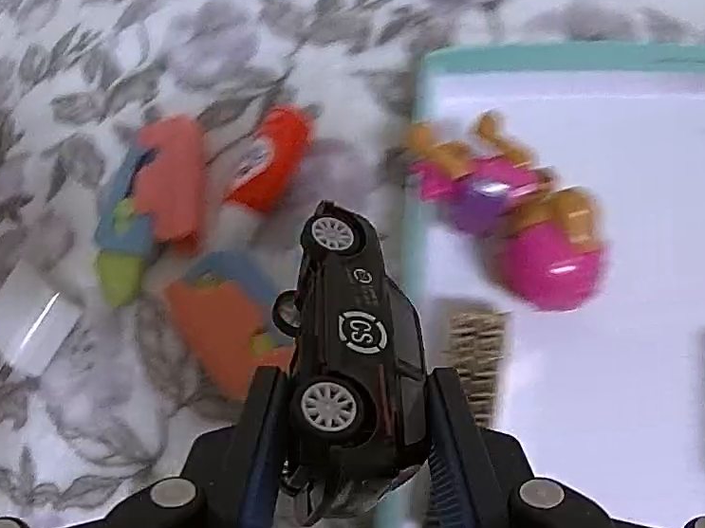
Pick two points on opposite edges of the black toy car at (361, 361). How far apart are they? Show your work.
Actual span ~ 2.6 cm
Edges: (290, 363), (425, 360)
Apparent span = sqrt((425 - 290)**2 + (363 - 360)**2) = 135 px
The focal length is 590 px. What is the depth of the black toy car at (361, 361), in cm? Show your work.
Distance from the camera = focal length * actual span / apparent span = 590 * 2.6 / 135 = 11.4 cm
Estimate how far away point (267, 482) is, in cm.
8.8
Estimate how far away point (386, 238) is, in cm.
24.3
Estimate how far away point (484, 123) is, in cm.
21.0
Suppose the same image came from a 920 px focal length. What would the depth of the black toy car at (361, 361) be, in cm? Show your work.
Distance from the camera = focal length * actual span / apparent span = 920 * 2.6 / 135 = 17.7 cm
